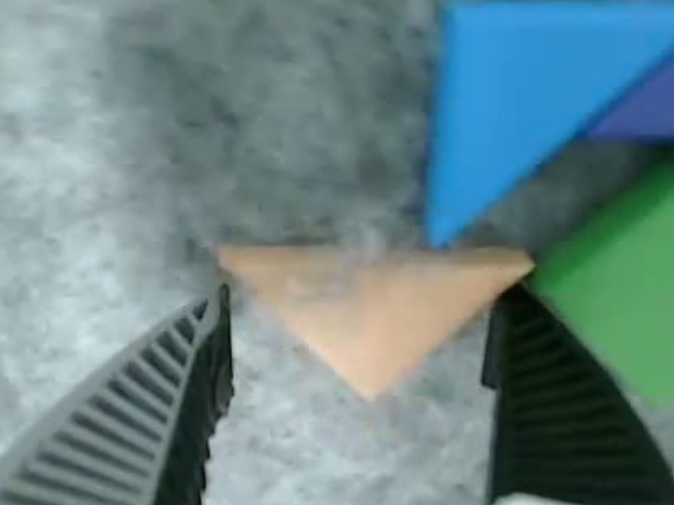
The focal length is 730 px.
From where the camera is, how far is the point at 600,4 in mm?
95

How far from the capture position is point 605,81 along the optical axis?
0.321 ft

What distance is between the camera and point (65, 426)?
0.090m

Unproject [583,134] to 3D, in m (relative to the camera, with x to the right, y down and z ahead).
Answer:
(0.034, -0.017, 0.103)

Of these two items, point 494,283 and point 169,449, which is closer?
point 169,449

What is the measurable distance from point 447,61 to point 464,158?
14mm

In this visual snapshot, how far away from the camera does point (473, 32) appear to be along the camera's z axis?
0.303 ft

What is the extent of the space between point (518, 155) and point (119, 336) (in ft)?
0.228

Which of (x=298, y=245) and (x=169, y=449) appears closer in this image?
(x=169, y=449)

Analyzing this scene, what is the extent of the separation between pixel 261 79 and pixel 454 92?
0.027 m

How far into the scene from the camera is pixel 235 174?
0.353 ft

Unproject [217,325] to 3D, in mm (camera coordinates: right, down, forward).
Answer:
(-18, 11, 112)

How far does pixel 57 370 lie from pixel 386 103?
2.79 inches

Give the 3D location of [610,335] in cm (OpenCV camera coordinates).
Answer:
(4.3, 1.3, 11.9)

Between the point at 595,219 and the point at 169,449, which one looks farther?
the point at 595,219

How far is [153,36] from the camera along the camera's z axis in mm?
96

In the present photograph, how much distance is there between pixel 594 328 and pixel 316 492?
6.2cm

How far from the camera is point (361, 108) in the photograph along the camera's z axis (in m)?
0.105

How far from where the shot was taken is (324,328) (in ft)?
0.391

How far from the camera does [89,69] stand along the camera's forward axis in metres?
0.098

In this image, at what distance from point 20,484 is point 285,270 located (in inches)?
1.86
